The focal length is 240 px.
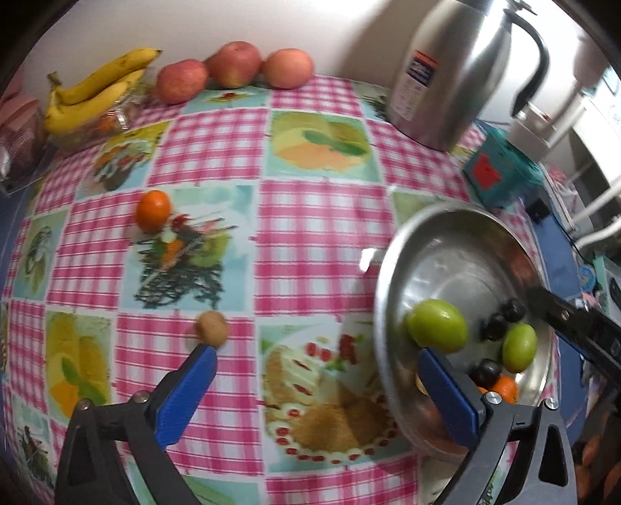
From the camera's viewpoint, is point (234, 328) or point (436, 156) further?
point (436, 156)

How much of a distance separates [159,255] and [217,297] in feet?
0.222

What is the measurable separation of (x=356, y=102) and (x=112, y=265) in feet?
1.200

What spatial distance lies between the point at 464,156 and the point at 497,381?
0.310 metres

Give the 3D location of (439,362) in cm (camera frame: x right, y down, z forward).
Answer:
(5.6, 4.7, 8.7)

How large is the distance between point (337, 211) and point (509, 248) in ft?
0.652

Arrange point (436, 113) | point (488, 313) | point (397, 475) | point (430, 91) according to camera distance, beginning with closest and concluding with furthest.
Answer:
point (397, 475)
point (488, 313)
point (430, 91)
point (436, 113)

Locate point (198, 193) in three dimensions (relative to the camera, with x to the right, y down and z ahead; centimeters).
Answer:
(-10.5, -5.7, 20.5)

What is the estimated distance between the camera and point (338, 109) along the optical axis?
11.22 inches

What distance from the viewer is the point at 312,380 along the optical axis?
155 mm

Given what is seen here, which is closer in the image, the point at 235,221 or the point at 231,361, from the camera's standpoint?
the point at 231,361

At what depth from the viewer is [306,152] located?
0.237 m

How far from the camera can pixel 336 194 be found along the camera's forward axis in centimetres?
22.1

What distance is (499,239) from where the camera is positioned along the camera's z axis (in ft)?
0.670

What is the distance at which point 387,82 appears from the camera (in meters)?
0.337

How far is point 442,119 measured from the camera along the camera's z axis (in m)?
0.242

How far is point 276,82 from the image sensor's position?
0.280 m

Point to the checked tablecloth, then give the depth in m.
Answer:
[319,233], 0.202 m
